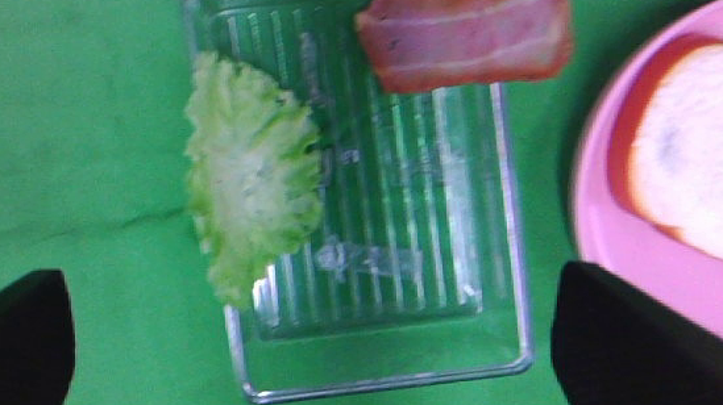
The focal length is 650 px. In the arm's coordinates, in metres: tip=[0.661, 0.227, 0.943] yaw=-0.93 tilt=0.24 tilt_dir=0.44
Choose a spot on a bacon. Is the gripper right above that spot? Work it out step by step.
Bacon: at (503, 30)
Where the gripper would land: (284, 152)
Offset right in the picture ≈ 0.084 m
Offset up in the picture ≈ 0.059 m
Picture right, in the arm's axes = (cos(yaw), sin(yaw)) = (cos(-0.93), sin(-0.93)) = (0.598, -0.802)
Picture up, in the arm's axes = (-sin(yaw), cos(yaw)) = (0.802, 0.598)
Move = offset right × picture right + offset up × picture up = 0.084 × (0.598, -0.802) + 0.059 × (0.802, 0.598) = (0.098, -0.032) m
New position = tip + move = (0.661, 0.227) + (0.098, -0.032) = (0.759, 0.195) m
Length of the move = √(0.098² + (-0.032)²) = 0.103 m
Lined up (within 0.02 m)? 0.103 ≥ 0.02, so no
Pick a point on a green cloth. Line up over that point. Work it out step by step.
Green cloth: at (41, 67)
Where the gripper would land: (284, 152)
Offset right in the picture ≈ -0.118 m
Offset up in the picture ≈ 0.039 m
Picture right, in the arm's axes = (cos(yaw), sin(yaw)) = (cos(-0.93), sin(-0.93)) = (0.598, -0.802)
Picture up, in the arm's axes = (-sin(yaw), cos(yaw)) = (0.802, 0.598)
Move = offset right × picture right + offset up × picture up = -0.118 × (0.598, -0.802) + 0.039 × (0.802, 0.598) = (-0.039, 0.118) m
New position = tip + move = (0.661, 0.227) + (-0.039, 0.118) = (0.622, 0.345) m
Length of the move = √((-0.039)² + 0.118²) = 0.124 m
Lined up before moving (within 0.02 m)? 0.124 ≥ 0.02, so no
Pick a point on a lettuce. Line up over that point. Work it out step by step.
Lettuce: at (254, 172)
Where the gripper would land: (284, 152)
Offset right in the picture ≈ -0.014 m
Offset up in the picture ≈ -0.009 m
Picture right, in the arm's axes = (cos(yaw), sin(yaw)) = (cos(-0.93), sin(-0.93)) = (0.598, -0.802)
Picture up, in the arm's axes = (-sin(yaw), cos(yaw)) = (0.802, 0.598)
Move = offset right × picture right + offset up × picture up = -0.014 × (0.598, -0.802) + (-0.009) × (0.802, 0.598) = (-0.016, 0.006) m
New position = tip + move = (0.661, 0.227) + (-0.016, 0.006) = (0.645, 0.233) m
Length of the move = √((-0.016)² + 0.006²) = 0.017 m
Lined up before moving (within 0.02 m)? 0.017 < 0.02, so yes
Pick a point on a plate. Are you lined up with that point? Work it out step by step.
Plate: at (693, 282)
Where the gripper would land: (284, 152)
Offset right in the picture ≈ 0.212 m
Offset up in the picture ≈ -0.063 m
Picture right, in the arm's axes = (cos(yaw), sin(yaw)) = (cos(-0.93), sin(-0.93)) = (0.598, -0.802)
Picture up, in the arm's axes = (-sin(yaw), cos(yaw)) = (0.802, 0.598)
Move = offset right × picture right + offset up × picture up = 0.212 × (0.598, -0.802) + (-0.063) × (0.802, 0.598) = (0.076, -0.208) m
New position = tip + move = (0.661, 0.227) + (0.076, -0.208) = (0.737, 0.019) m
Length of the move = √(0.076² + (-0.208)²) = 0.221 m
Lined up (within 0.02 m)? 0.221 ≥ 0.02, so no
